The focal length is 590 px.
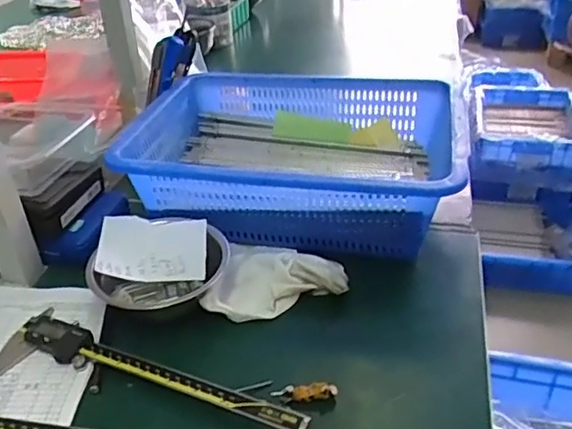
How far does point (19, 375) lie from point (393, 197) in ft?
1.17

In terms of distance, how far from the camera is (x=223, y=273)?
0.53 m

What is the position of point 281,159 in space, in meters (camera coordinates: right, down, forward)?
(-0.006, -0.062, 0.666)

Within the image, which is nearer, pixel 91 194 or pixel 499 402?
pixel 91 194

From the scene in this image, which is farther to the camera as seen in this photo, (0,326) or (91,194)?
(91,194)

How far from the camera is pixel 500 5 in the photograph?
2431 mm

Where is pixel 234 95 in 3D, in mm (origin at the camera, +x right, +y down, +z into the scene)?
(-65, -150, 742)

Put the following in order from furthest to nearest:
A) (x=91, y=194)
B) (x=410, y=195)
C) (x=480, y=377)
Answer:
1. (x=91, y=194)
2. (x=410, y=195)
3. (x=480, y=377)

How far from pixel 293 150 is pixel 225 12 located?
0.55 m

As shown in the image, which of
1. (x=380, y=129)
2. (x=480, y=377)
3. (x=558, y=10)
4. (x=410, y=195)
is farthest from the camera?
(x=558, y=10)

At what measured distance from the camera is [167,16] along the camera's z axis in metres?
0.93

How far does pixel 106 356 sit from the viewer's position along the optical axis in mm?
485

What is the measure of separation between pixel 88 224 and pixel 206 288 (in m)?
0.17

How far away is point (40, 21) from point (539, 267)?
4.269 feet

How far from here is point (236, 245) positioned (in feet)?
1.98

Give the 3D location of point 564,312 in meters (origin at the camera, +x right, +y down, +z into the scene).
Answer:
(0.670, 0.236, 1.454)

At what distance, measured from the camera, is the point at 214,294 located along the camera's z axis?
522 millimetres

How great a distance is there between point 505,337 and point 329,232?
4.071 ft

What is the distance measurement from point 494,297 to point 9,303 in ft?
4.41

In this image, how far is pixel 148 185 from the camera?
1.929 feet

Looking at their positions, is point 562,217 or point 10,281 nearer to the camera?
point 10,281

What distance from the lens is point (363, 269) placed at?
572mm

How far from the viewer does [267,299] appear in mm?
535
